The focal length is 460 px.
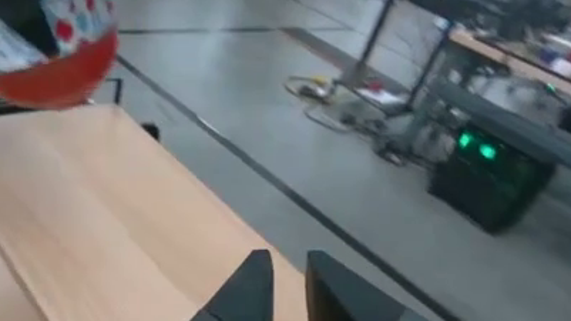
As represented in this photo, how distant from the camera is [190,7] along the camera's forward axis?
456.0 centimetres

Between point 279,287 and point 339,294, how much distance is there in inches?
12.41

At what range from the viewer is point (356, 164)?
2.964 metres

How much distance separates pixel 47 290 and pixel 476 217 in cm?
286.3

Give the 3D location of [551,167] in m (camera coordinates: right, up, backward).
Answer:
(1.419, -0.044, -2.606)

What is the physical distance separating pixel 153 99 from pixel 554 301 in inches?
97.00

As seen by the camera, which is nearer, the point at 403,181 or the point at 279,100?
the point at 403,181

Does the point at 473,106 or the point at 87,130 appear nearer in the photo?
the point at 87,130

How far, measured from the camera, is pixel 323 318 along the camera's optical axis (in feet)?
0.283

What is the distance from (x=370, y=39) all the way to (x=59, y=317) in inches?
147.44

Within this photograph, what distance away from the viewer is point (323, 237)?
7.309 feet

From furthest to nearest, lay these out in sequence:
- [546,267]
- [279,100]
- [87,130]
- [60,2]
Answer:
1. [279,100]
2. [546,267]
3. [87,130]
4. [60,2]

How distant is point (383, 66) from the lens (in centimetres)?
394.3

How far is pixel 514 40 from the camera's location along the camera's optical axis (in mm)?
3151

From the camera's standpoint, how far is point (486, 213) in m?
2.808

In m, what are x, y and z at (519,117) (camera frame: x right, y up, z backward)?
(1.387, 0.249, -2.911)

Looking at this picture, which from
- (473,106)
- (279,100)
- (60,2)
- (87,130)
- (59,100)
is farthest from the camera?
(279,100)

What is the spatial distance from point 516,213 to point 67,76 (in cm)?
287.6

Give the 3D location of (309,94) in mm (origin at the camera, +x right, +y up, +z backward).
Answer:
(178, 505, -3683)

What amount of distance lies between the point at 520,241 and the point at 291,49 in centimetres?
261.6

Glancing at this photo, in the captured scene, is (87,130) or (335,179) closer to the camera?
(87,130)

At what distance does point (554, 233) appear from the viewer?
120.32 inches

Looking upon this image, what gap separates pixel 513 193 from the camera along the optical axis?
2708 millimetres
